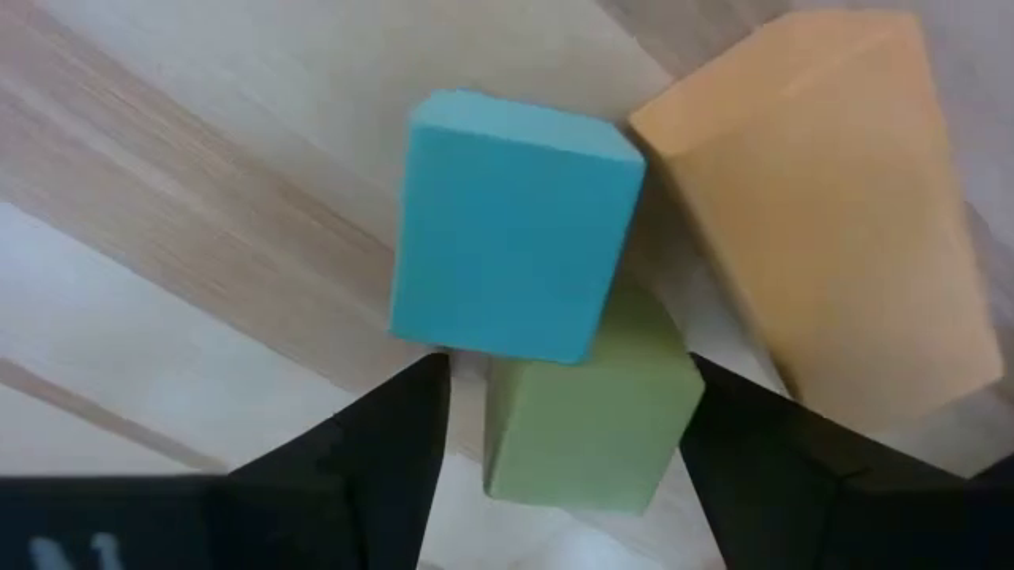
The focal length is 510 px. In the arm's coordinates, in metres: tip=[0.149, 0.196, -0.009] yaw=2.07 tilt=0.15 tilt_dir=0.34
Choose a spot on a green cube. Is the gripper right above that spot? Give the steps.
Green cube: at (590, 415)
Spot straight below the gripper: (564, 374)
Error right in the picture ≈ 0.002 m
Error up in the picture ≈ 0.012 m, ignoring height (the point only appears below the landing spot because of the viewpoint)
Picture right, in the arm's axes = (cos(yaw), sin(yaw)) = (cos(2.07), sin(2.07)) = (-0.479, 0.878)
Picture up, in the arm's axes = (-sin(yaw), cos(yaw)) = (-0.878, -0.479)
Move = error right × picture right + error up × picture up = 0.002 × (-0.479, 0.878) + 0.012 × (-0.878, -0.479) = (-0.011, -0.004) m
New position = tip + move = (0.149, 0.196) + (-0.011, -0.004) = (0.138, 0.192) m
Distance to move = √((-0.011)² + (-0.004)²) = 0.012 m
Lined up (within 0.02 m)? 0.012 < 0.02, so yes
